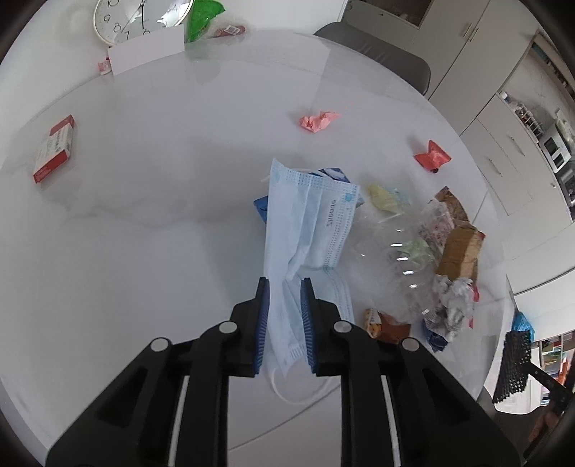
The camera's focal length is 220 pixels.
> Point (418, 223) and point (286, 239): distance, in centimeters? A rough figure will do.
20 centimeters
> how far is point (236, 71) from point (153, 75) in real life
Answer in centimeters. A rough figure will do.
18 centimeters
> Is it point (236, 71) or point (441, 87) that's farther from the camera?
Point (441, 87)
